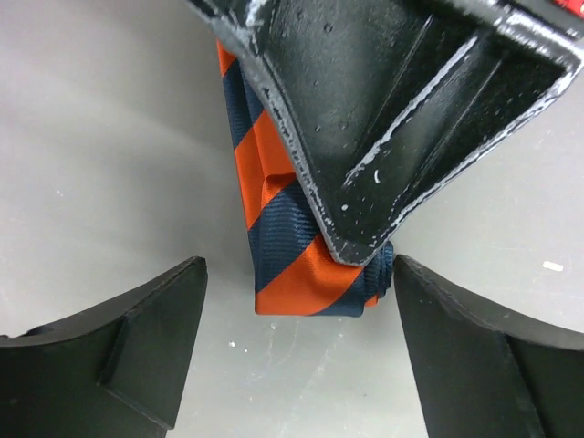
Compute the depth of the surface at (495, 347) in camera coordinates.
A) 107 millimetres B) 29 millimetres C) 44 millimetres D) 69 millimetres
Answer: D
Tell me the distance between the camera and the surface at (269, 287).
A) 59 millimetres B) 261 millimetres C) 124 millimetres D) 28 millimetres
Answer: C
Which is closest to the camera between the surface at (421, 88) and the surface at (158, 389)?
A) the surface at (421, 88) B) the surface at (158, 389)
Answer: A
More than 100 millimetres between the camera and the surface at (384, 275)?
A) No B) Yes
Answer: B
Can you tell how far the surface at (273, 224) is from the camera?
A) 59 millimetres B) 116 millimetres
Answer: B
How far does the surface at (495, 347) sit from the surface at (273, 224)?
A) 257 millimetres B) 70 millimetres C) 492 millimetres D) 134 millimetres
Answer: B
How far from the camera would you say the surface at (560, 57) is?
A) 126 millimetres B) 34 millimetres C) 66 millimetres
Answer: C
